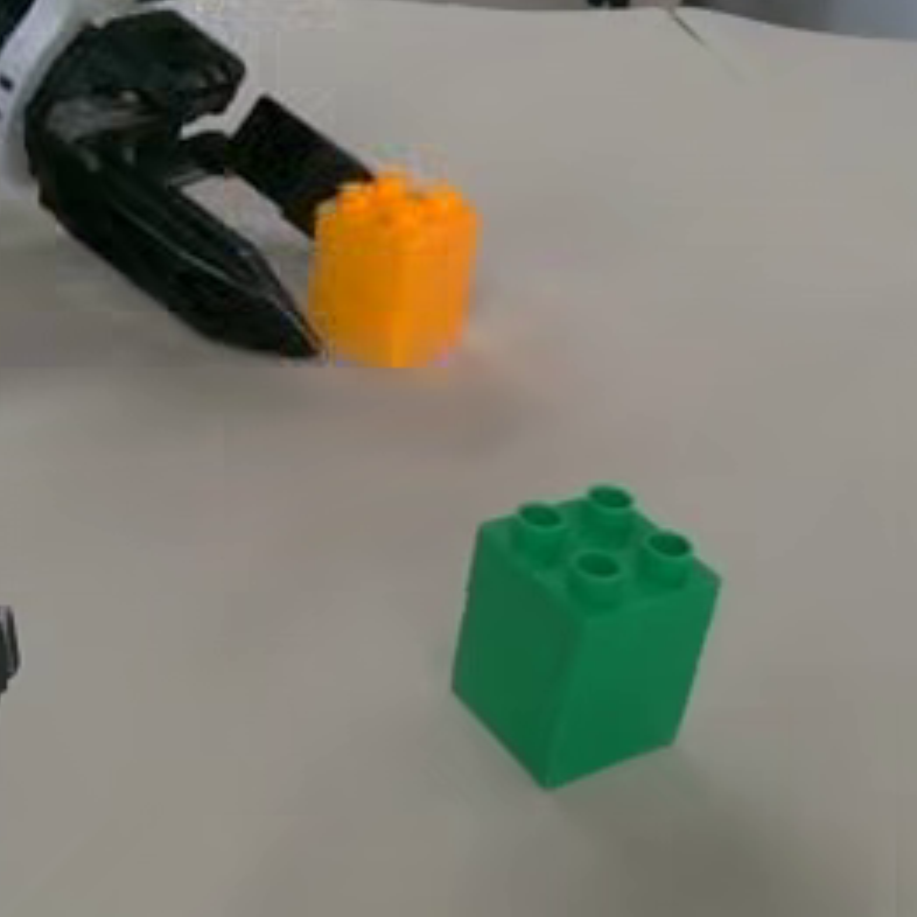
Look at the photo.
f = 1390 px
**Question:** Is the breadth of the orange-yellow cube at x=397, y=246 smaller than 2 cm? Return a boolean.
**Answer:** False

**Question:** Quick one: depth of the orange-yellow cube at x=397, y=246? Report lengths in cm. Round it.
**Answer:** The depth is 35 cm.

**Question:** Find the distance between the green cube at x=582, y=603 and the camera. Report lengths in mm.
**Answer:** I'd estimate 228 mm.

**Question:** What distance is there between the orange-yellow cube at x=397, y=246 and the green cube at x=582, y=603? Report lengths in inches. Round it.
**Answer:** Estimated: 6 in.

